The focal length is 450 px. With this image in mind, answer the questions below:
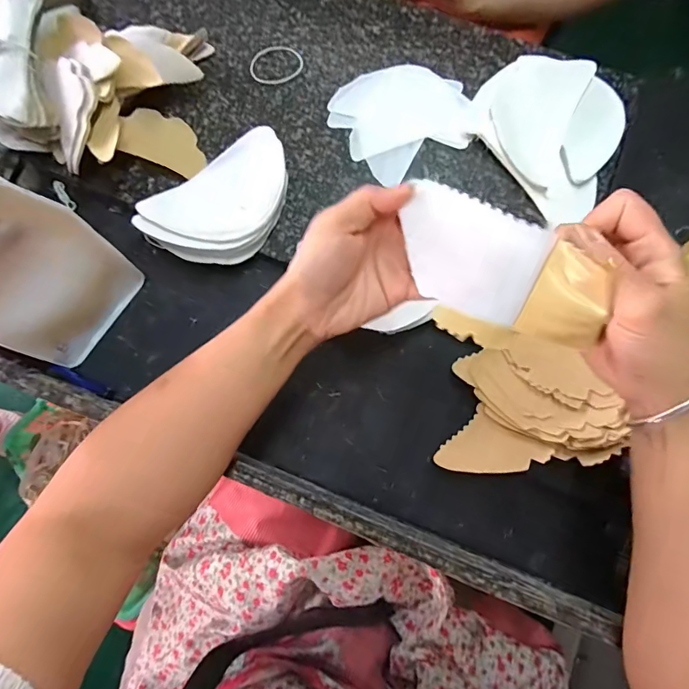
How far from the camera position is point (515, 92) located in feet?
1.525

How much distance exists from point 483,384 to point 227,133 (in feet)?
1.195

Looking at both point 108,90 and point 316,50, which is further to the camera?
point 316,50

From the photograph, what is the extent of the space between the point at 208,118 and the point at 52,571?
42.5 centimetres

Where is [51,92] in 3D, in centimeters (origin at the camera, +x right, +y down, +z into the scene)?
(-27.8, -23.9, 42.8)

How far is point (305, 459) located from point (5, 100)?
0.426m

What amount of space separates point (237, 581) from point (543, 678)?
11.11 inches

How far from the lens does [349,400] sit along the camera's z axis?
1.413 ft

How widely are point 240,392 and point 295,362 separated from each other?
0.134ft

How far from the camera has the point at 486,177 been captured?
465 mm

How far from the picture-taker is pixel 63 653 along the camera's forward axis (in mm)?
245

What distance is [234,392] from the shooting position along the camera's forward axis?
283 millimetres

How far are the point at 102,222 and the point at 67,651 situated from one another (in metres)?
0.380

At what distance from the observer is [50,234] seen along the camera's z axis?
348 mm

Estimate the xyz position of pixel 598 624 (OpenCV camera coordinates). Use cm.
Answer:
(17.1, 18.8, 30.3)

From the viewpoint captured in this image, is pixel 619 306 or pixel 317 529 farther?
pixel 317 529

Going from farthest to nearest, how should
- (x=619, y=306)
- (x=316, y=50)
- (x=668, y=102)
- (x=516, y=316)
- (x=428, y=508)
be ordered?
(x=668, y=102)
(x=316, y=50)
(x=428, y=508)
(x=516, y=316)
(x=619, y=306)

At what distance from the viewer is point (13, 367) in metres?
0.344

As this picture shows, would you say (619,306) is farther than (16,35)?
No

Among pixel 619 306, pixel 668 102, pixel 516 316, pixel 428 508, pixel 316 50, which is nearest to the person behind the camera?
pixel 619 306

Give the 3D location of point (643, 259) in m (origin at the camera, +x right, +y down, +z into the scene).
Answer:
(0.160, -0.045, 0.241)

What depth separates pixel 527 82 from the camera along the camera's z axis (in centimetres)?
46.5

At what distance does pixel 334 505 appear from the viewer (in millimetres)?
324
